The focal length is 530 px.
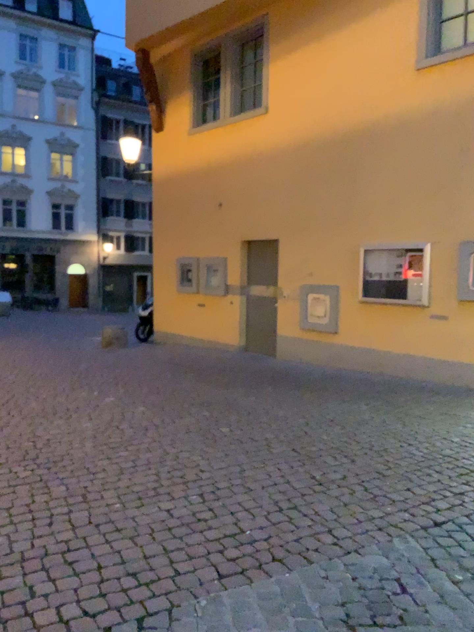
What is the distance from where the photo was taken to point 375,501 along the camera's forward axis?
3242 millimetres

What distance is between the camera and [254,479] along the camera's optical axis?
3.58 meters

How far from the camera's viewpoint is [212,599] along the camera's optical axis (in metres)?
2.24

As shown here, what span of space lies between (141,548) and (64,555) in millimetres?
366

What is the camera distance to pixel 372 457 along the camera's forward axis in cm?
403

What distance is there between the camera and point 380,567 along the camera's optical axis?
98.6 inches

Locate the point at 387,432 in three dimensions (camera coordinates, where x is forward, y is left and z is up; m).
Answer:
(4.65, -1.33, -1.08)

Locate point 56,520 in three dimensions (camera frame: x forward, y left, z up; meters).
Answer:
(2.91, 0.99, -1.17)

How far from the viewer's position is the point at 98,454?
395cm

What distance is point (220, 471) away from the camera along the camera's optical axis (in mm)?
3699

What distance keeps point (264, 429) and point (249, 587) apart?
240 centimetres

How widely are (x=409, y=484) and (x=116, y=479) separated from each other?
1.96 metres

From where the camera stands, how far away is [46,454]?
3932 mm

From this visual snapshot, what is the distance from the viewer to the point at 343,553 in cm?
263

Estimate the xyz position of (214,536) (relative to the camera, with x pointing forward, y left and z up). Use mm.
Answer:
(2783, 112, -1195)
